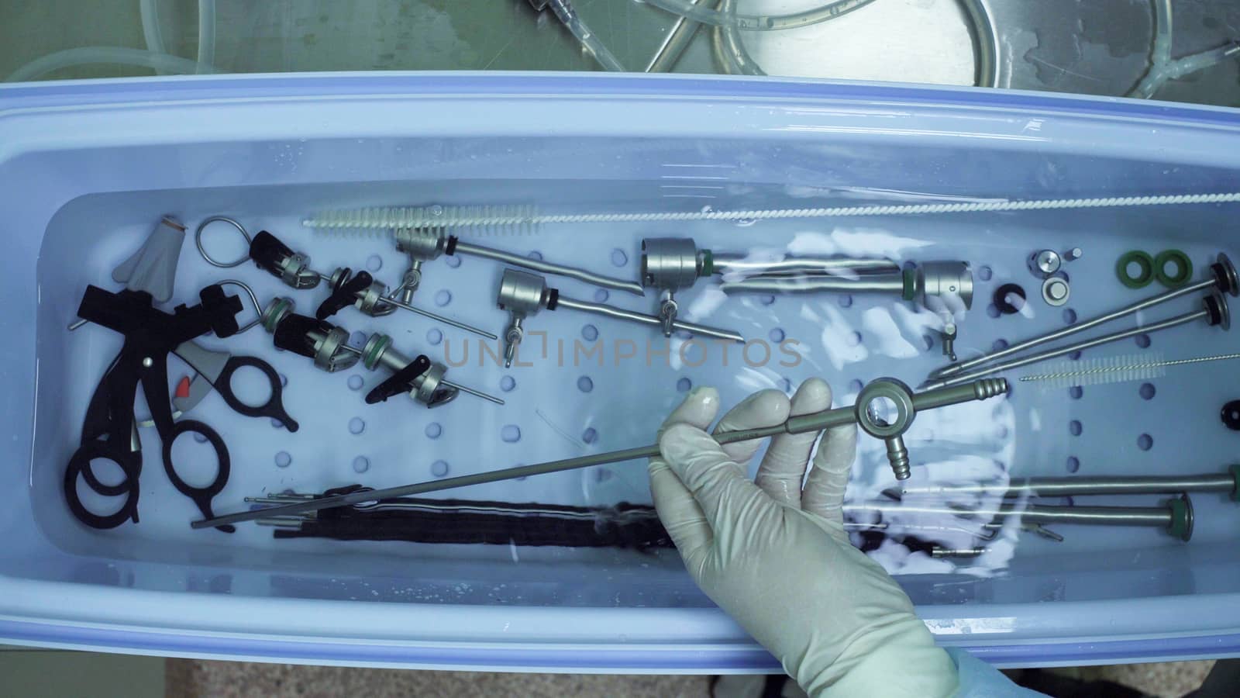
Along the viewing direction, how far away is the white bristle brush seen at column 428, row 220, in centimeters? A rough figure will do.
62 cm.

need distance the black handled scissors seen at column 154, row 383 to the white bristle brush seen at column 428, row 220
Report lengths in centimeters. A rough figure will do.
19 cm.

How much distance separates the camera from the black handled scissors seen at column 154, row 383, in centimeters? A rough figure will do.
62 cm.

